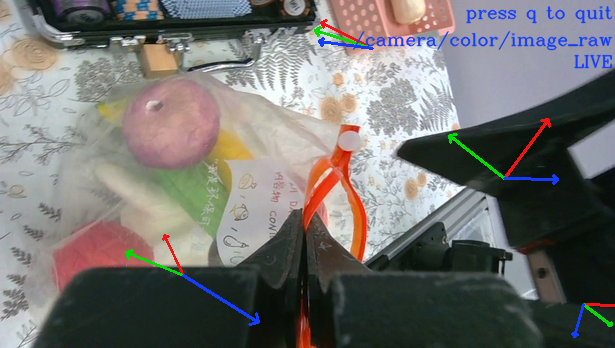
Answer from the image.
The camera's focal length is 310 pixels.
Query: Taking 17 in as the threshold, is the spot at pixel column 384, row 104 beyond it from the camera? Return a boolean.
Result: true
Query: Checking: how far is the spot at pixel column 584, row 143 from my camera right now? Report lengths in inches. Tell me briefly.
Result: Approximately 22.5 in.
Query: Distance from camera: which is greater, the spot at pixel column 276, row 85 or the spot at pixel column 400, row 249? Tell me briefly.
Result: the spot at pixel column 400, row 249
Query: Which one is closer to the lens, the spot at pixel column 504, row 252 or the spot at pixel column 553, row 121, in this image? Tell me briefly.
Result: Going with the spot at pixel column 553, row 121.
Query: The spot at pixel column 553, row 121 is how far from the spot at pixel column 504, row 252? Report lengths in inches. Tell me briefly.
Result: Estimated: 13.2 in.
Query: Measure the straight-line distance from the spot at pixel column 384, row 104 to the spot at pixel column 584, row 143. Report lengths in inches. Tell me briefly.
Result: They're about 15.2 in apart.
